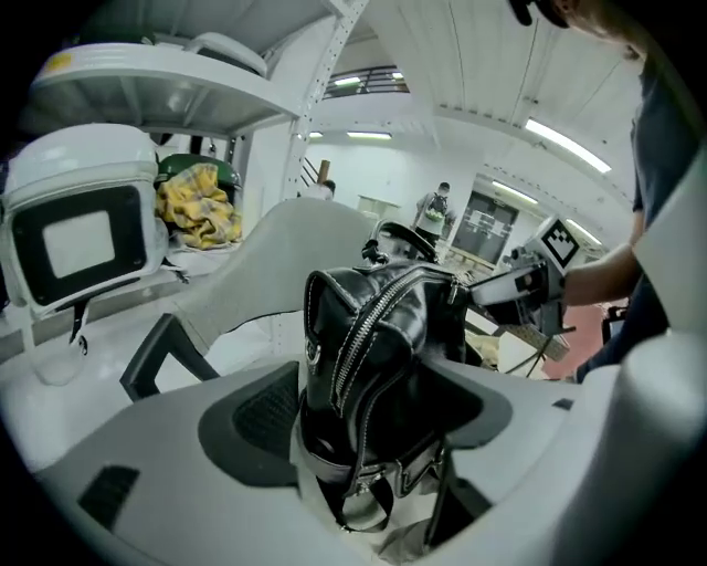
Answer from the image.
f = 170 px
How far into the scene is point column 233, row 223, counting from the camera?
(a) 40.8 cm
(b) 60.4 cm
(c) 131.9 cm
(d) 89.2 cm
a
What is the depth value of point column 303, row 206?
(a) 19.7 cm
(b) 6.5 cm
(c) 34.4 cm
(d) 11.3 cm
c
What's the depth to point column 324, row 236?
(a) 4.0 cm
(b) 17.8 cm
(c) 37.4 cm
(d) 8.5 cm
c
